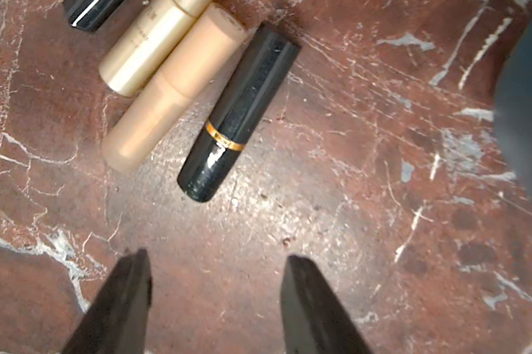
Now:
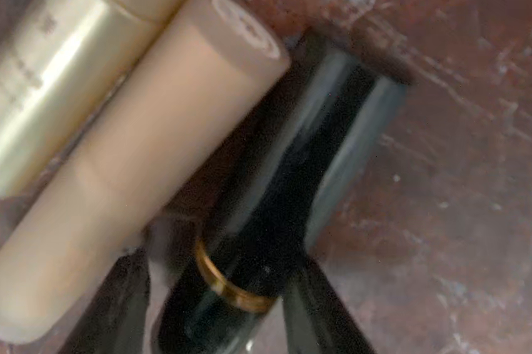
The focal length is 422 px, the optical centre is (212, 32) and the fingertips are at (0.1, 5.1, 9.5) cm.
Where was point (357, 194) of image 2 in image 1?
[287, 108]
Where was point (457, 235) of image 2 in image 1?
[337, 132]
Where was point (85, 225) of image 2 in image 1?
[160, 107]
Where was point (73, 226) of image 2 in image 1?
[154, 107]
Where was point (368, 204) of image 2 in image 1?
[293, 115]
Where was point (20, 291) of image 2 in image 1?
[127, 142]
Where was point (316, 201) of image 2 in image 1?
[259, 95]
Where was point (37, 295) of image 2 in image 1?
[135, 144]
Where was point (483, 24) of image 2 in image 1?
[335, 22]
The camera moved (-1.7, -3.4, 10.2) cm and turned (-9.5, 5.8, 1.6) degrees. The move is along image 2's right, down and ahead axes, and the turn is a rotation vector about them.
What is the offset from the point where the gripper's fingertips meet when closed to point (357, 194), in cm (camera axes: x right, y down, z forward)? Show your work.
In image 1: (287, 108)
Lens distortion: small
Without the rotation = (287, 108) rotated by (9.5, -5.8, -1.6) degrees = (244, 35)
Parallax in y = 35 - 194 = -159 px
Pixels from centre = 35 - 32 = 3 px
Depth = (focal length * move down - pixels from centre * move ahead) / parallax = (422 * (-3.4) - 3 * 10.2) / (-159) = (-1434.8 - 30.6) / (-159) = -1465.4 / (-159) = 9.2 cm
Right of the camera ≈ 3.2 cm
Down from the camera ≈ 3.3 cm
Offset = (right, down, depth) - fingertips = (3.2, 3.3, 9.2) - (0.1, 5.1, 9.5) = (3.1, -1.8, -0.3) cm
Between the fingers? maybe
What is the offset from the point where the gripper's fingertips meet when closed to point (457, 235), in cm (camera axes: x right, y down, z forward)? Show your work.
In image 1: (337, 132)
Lens distortion: small
Without the rotation = (337, 132) rotated by (9.5, -5.8, -1.6) degrees = (291, 56)
Parallax in y = 56 - 235 = -179 px
Pixels from centre = 56 - 32 = 24 px
Depth = (focal length * move down - pixels from centre * move ahead) / parallax = (422 * (-3.4) - 24 * 10.2) / (-179) = (-1434.8 - 244.8) / (-179) = -1679.6 / (-179) = 9.4 cm
Right of the camera ≈ 5.5 cm
Down from the camera ≈ 4.2 cm
Offset = (right, down, depth) - fingertips = (5.5, 4.2, 9.4) - (0.1, 5.1, 9.5) = (5.4, -0.9, -0.1) cm
Between the fingers? no
